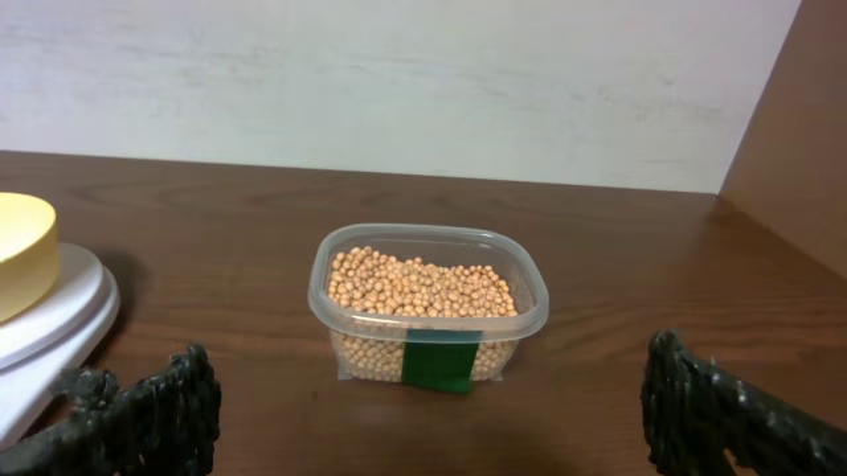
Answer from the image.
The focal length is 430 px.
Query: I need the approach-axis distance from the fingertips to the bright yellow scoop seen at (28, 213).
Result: 200 mm
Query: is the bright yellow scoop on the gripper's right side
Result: no
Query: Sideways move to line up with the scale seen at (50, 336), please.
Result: 231 mm to the left
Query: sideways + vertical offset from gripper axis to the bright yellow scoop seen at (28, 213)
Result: 272 mm to the left; 37 mm down
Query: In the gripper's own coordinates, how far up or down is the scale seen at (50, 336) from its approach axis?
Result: 97 mm down
